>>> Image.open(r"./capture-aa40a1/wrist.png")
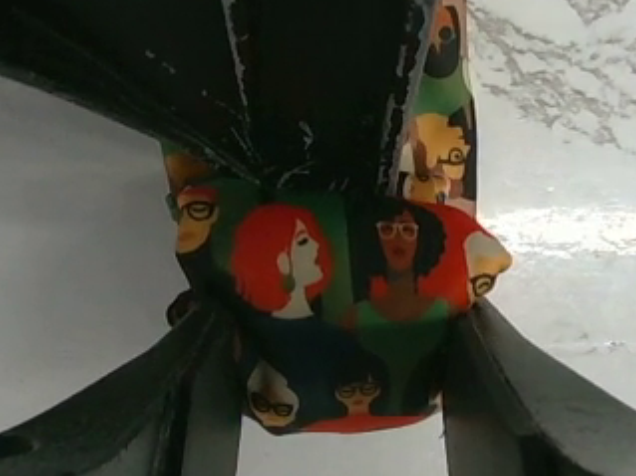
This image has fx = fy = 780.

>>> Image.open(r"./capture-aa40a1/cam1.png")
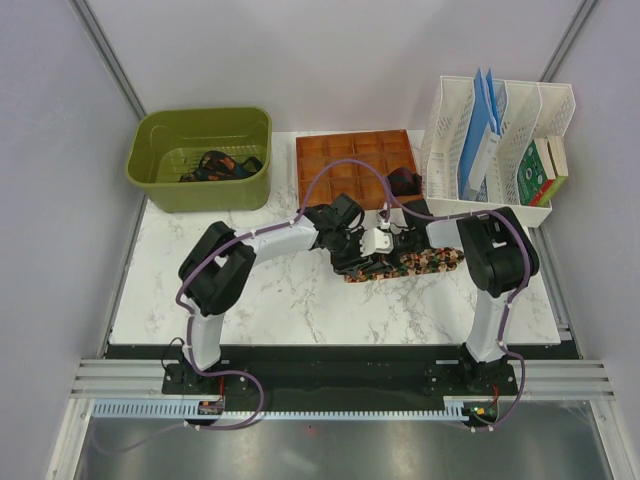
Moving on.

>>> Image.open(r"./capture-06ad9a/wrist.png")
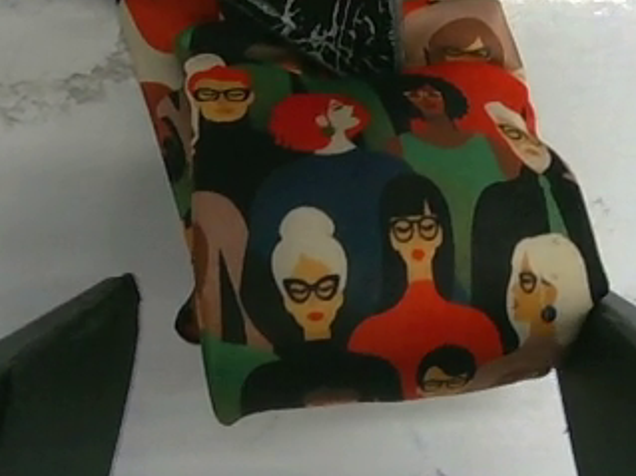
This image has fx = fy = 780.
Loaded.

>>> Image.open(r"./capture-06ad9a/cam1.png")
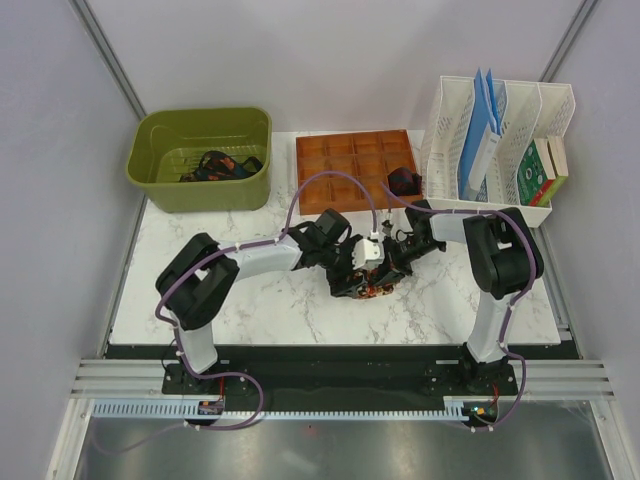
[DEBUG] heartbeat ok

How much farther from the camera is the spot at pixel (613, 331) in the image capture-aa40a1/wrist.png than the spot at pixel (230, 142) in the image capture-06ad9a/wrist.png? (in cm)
4.9 centimetres.
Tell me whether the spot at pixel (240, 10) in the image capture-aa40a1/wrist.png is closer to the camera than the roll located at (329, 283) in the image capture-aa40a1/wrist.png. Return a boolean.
True
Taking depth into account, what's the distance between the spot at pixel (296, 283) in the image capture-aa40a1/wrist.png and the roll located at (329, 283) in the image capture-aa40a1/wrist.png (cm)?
Around 0.5 centimetres.
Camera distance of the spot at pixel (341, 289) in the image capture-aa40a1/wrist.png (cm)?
Around 12.1 centimetres.
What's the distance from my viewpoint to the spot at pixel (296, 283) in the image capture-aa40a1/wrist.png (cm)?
Around 12.1 centimetres.
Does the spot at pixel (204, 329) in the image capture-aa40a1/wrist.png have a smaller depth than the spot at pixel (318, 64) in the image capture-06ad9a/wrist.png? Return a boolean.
True
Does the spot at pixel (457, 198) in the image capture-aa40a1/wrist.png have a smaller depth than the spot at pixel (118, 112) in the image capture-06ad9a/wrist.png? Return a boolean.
True
